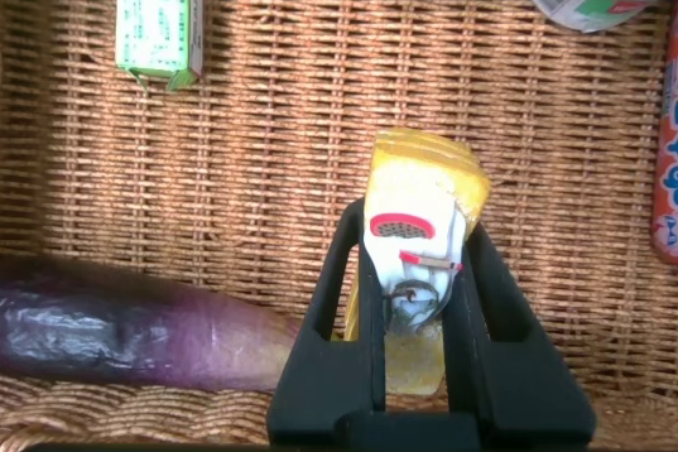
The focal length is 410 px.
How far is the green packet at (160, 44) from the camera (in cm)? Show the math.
Real size ≈ 3.2 cm
Edges: (115, 44), (202, 44)
Size in pixels = 202 - 115 = 87 px
Depth = focal length * real size / size in pixels = 410 * 3.2 / 87 = 15.1 cm
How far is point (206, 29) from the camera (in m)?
0.18
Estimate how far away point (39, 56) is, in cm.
17.9
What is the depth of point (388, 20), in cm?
18.0
